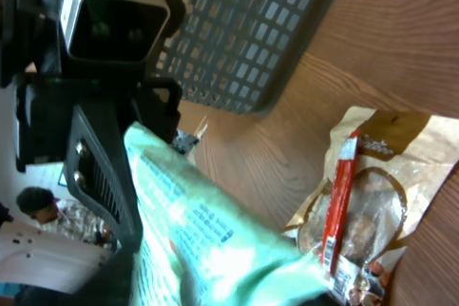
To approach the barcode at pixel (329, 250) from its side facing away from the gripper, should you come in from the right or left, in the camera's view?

right

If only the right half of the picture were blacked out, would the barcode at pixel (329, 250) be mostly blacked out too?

yes

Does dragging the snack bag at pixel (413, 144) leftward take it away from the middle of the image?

no

